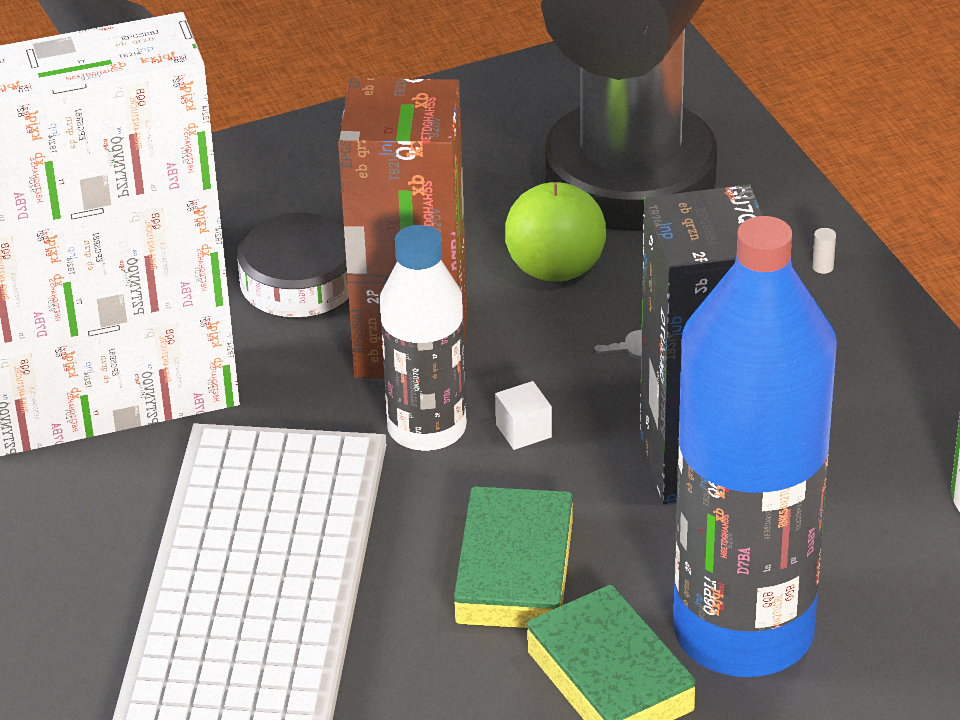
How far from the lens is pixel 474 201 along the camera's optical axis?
212.0 centimetres

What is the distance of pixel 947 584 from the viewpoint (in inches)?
71.28

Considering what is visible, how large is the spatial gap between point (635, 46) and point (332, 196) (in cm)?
27.6

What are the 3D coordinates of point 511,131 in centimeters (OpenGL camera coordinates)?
(2.4, 17.4, -218.5)

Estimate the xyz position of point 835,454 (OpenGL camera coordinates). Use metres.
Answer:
(0.236, -0.063, -1.904)

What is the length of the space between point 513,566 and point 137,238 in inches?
12.61

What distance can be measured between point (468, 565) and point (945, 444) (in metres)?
0.344

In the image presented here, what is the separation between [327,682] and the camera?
5.709 feet

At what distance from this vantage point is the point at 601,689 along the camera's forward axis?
1.712 m

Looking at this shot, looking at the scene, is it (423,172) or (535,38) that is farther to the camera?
(535,38)

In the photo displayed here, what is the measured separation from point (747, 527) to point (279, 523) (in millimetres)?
331

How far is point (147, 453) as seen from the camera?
1920 millimetres

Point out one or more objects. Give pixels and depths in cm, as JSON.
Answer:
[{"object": "block", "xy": [523, 415], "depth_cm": 189.9}, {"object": "keyboard", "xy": [255, 577], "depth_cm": 180.5}]

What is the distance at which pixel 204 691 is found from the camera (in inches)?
68.22

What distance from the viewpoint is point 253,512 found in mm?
1850

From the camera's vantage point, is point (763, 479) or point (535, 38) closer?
point (763, 479)

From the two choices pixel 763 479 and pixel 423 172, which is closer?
pixel 763 479

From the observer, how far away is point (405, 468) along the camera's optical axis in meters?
1.903
